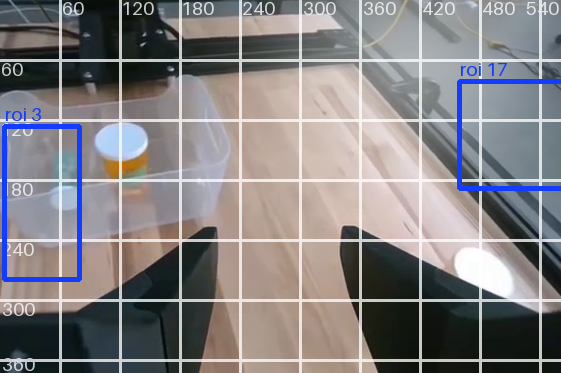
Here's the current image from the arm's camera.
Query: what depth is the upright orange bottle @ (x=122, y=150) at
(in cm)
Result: About 29.9 centimetres.
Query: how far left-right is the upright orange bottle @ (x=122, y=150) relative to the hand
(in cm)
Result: 12.3 centimetres to the left.
